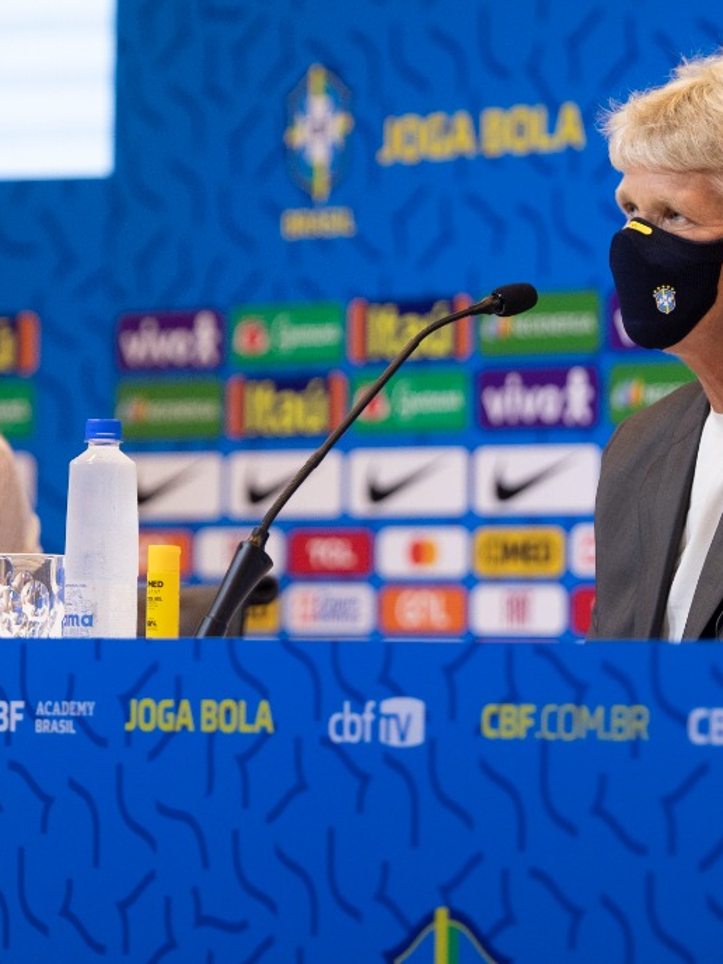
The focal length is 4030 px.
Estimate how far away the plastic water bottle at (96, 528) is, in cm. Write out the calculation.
Edge pixels: (104, 418), (100, 637)
Physical size ~ 24.1 cm
Size in pixels = sqrt((104 - 100)**2 + (637 - 418)**2) = 219 px
Distance = focal length * physical size / size in pixels = 4030 * 24.1 / 219 = 443.5 cm
